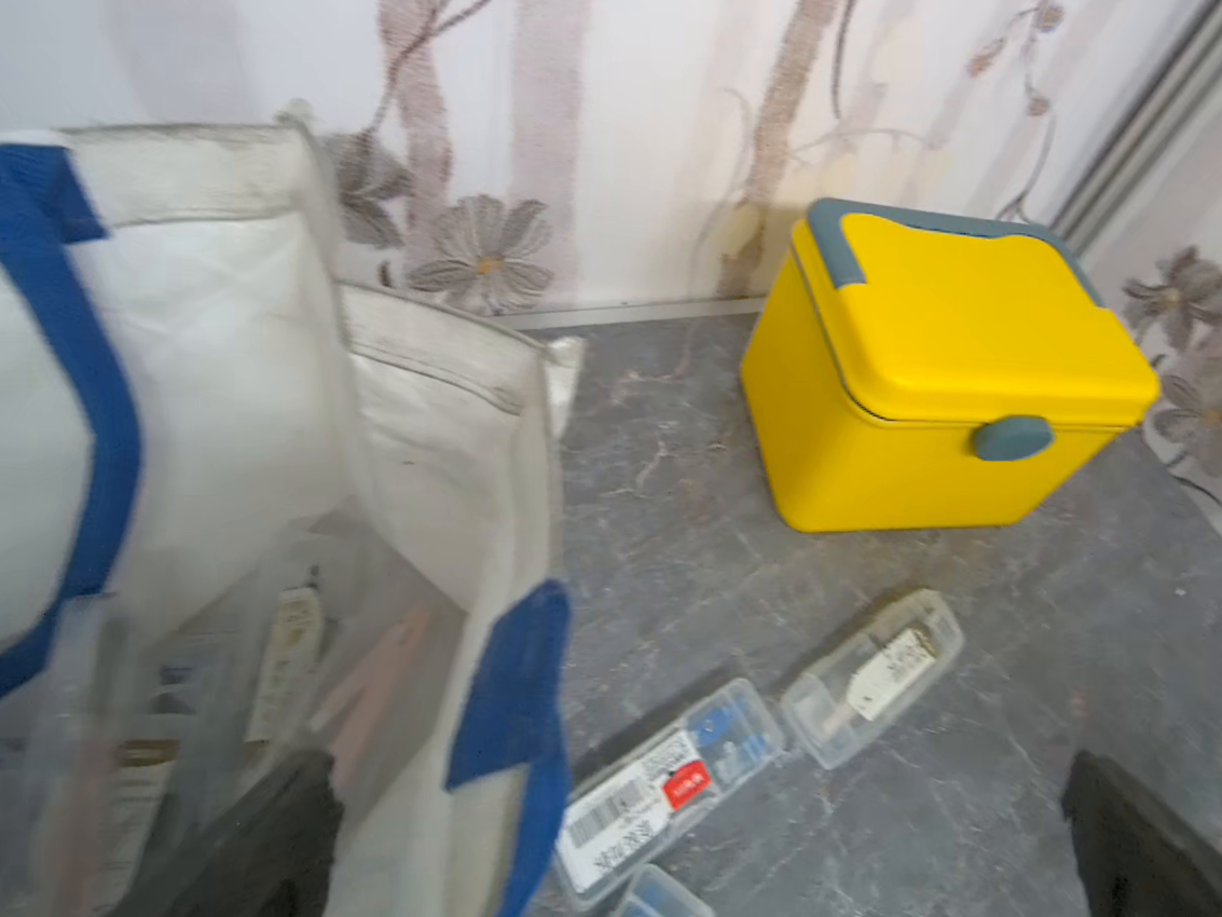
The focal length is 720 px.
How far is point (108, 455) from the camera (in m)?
0.258
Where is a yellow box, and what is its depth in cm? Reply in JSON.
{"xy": [946, 374], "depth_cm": 38.1}
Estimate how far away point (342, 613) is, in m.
0.331
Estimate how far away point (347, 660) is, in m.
0.320
